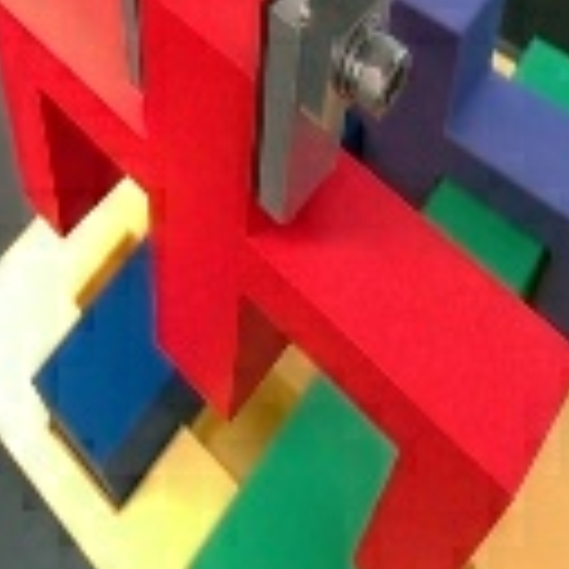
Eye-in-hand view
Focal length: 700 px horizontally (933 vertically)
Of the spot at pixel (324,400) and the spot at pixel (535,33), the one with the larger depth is the spot at pixel (535,33).
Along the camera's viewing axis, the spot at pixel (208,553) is 20.1 centimetres out.
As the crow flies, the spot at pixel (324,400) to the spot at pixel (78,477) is 9.0 centimetres.
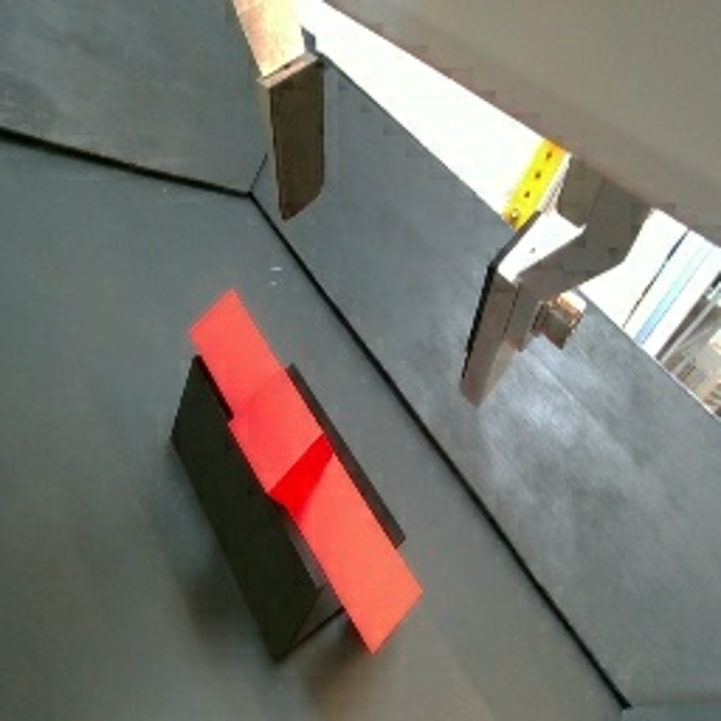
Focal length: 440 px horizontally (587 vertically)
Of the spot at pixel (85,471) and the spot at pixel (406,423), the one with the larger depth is the spot at pixel (406,423).
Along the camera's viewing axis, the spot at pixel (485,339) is 11.5 centimetres out.
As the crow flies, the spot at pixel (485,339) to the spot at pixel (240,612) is 17.3 centimetres.
